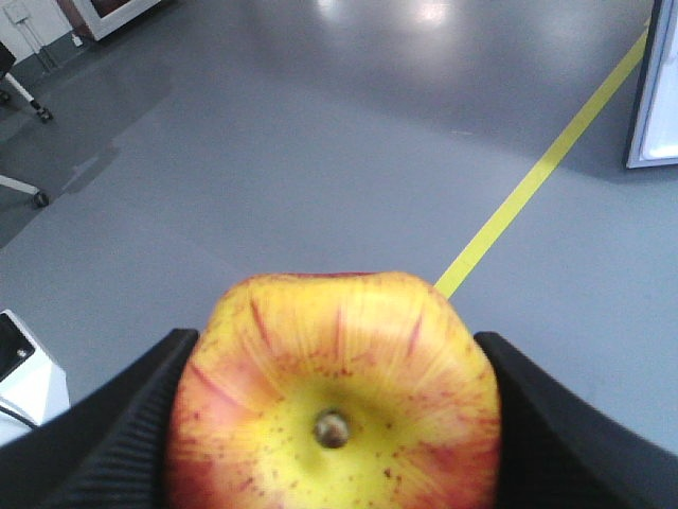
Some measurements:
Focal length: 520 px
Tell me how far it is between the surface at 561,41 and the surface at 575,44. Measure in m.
Straight-line distance, the surface at 561,41 to the surface at 575,44: 0.05 meters.
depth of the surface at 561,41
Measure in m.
From the lens, the surface at 561,41 is about 2.03 meters away.
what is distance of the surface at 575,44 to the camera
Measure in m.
From the viewpoint of this photo, the surface at 575,44 is 2.00 meters away.
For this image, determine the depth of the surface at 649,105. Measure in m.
The photo places the surface at 649,105 at a depth of 1.28 meters.
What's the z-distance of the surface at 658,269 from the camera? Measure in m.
The estimated depth of the surface at 658,269 from the camera is 1.28 meters.
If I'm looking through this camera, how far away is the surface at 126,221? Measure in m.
Looking through the camera, the surface at 126,221 is about 1.93 meters away.
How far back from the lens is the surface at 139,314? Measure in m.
The range from the camera to the surface at 139,314 is 1.59 meters.
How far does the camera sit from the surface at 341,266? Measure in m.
The range from the camera to the surface at 341,266 is 1.52 meters.
